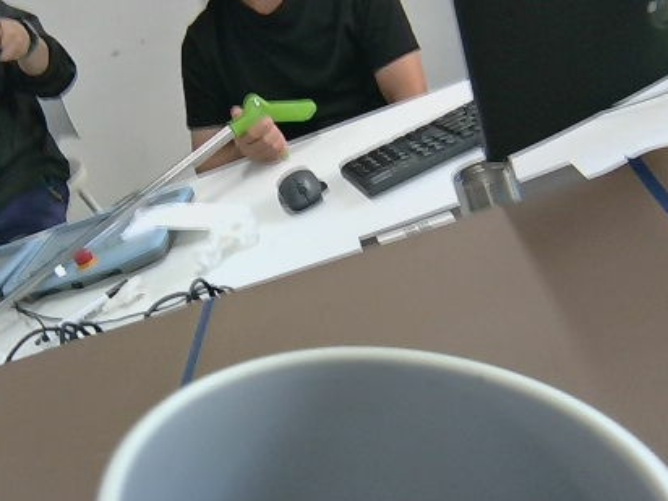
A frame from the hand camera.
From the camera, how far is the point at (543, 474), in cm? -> 13.7
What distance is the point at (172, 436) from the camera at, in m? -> 0.134
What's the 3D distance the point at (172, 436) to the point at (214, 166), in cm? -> 126.6
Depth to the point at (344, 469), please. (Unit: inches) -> 6.1
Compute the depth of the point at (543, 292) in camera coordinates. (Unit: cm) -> 54.6
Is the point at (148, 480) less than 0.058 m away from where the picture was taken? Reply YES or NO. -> NO
